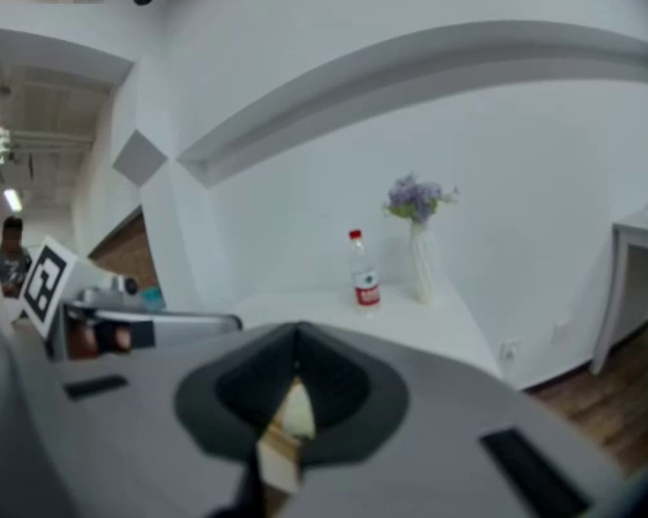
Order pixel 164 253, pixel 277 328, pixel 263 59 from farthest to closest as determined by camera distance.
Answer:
pixel 164 253 > pixel 263 59 > pixel 277 328

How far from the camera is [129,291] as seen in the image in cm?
13.0

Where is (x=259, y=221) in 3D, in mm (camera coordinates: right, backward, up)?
(-277, -784, 160)

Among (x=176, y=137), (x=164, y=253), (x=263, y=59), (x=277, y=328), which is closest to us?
(x=277, y=328)

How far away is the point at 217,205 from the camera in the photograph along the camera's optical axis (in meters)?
0.841

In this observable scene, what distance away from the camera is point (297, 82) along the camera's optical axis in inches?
17.99

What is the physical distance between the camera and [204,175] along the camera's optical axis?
81.4 centimetres

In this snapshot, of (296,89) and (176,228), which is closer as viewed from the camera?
(296,89)

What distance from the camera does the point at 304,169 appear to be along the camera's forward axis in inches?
26.21

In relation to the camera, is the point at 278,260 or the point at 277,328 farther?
the point at 278,260

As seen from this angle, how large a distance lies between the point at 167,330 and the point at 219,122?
2.519ft

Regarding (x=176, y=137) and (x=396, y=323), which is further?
(x=176, y=137)

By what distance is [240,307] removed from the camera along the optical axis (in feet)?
2.408

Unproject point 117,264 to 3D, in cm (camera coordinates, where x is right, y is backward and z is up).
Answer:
(-250.9, -159.5, -17.2)

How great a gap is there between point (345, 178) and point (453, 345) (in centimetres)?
56.2

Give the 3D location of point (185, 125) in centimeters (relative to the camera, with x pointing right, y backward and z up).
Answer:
(-61.4, -59.8, 59.2)

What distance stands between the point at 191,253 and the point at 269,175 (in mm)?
497

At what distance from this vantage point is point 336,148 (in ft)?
2.005

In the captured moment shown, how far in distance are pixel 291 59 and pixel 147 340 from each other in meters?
0.754

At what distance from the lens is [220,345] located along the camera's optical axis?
0.252ft

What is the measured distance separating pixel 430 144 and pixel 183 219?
1.020 meters

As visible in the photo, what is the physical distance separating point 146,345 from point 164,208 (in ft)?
3.135

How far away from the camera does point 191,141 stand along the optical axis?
605mm
